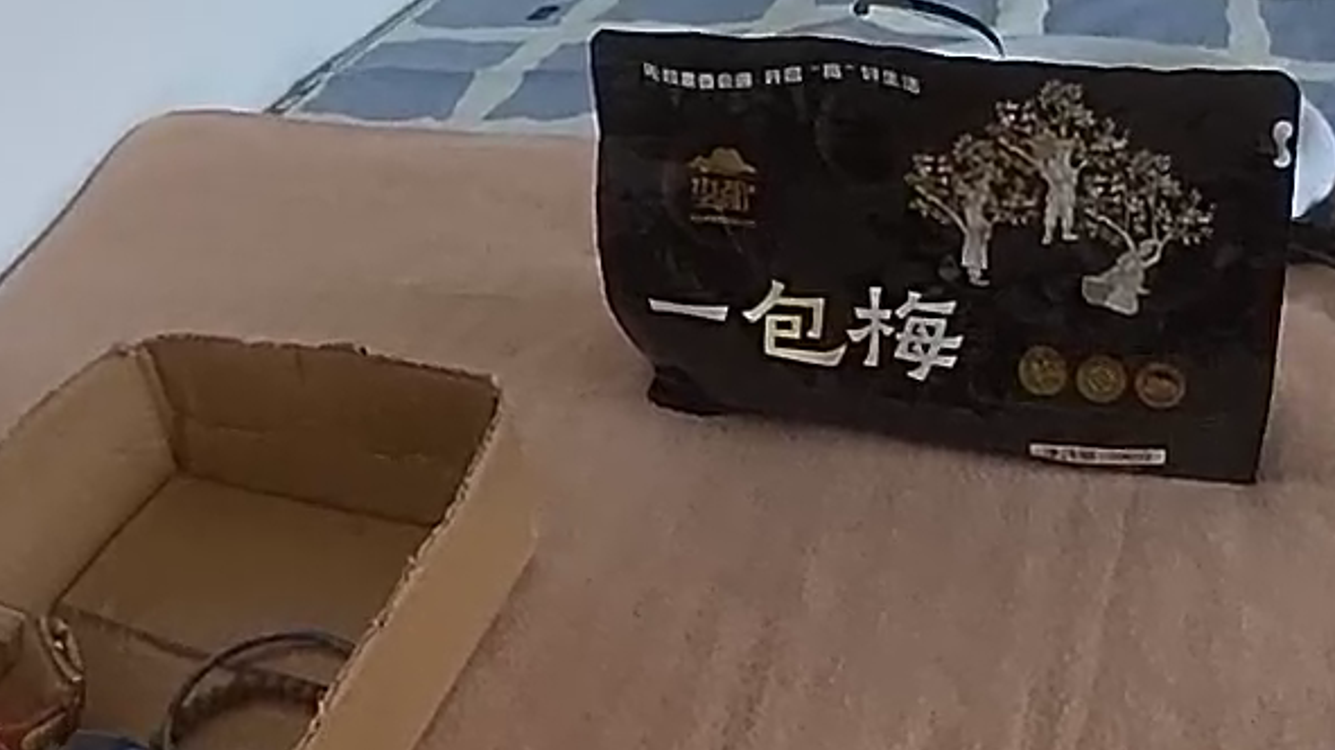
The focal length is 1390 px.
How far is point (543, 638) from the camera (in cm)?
42.6
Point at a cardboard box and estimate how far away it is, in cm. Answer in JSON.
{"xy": [193, 500], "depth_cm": 48.7}
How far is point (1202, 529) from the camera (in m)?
0.439
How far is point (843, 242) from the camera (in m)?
0.468
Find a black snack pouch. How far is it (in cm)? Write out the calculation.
Position in the image: (983, 254)
Edge pixels: (599, 226), (1284, 278)
Size in the image = sqrt((1284 - 599)^2 + (278 - 226)^2) = 687 px
True size ≈ 23.4 cm
Distance = focal length * true size / size in the image = 1390 * 23.4 / 687 = 47.3 cm
